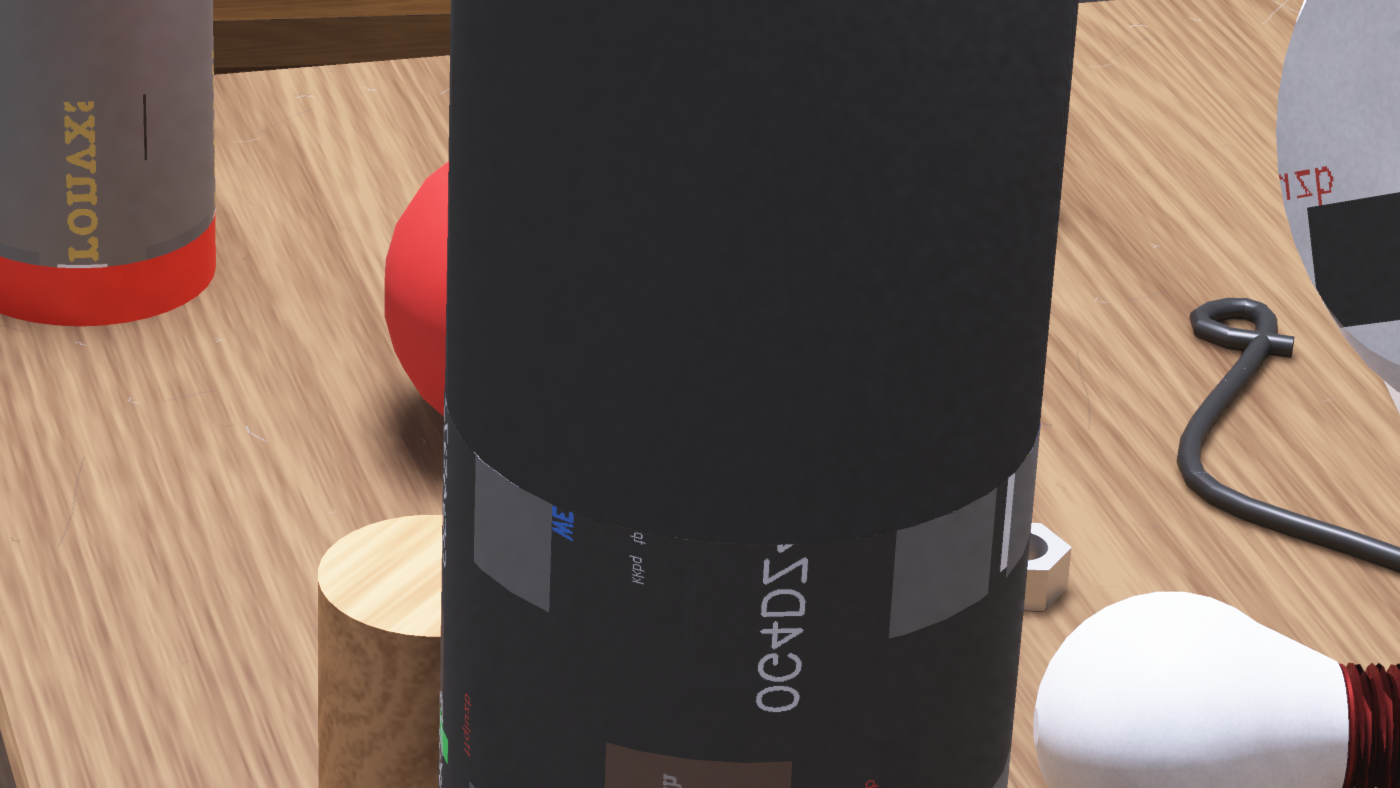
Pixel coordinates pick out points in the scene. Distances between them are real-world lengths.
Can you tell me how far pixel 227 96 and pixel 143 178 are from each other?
0.130 meters

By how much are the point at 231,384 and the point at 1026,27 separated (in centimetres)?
41.0

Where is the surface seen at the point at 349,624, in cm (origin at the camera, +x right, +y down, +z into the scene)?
(-5.8, 3.8, 68.9)

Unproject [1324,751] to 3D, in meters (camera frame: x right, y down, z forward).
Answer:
(0.115, 0.066, 0.772)

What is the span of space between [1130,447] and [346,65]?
26.9 centimetres

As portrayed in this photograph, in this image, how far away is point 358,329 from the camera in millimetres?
969

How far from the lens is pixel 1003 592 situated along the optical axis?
613 millimetres

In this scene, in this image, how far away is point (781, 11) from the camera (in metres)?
0.546

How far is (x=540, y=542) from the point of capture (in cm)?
59.4

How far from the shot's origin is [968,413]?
1.925ft

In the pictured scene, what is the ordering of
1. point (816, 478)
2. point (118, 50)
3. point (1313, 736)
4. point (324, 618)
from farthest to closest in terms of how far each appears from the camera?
1. point (118, 50)
2. point (1313, 736)
3. point (324, 618)
4. point (816, 478)

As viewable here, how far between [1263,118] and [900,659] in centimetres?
52.1

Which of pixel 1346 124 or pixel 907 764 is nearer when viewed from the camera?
pixel 1346 124

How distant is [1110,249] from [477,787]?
0.428m

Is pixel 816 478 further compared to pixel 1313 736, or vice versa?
pixel 1313 736

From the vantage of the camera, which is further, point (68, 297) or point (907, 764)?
point (68, 297)

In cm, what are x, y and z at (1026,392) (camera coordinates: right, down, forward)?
(4.7, 0.0, 60.0)

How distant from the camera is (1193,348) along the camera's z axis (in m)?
0.978

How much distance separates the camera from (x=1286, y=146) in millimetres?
502

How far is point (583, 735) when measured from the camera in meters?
0.604

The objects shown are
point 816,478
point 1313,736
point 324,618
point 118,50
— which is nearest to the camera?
point 816,478

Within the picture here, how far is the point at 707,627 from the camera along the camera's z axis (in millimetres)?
589
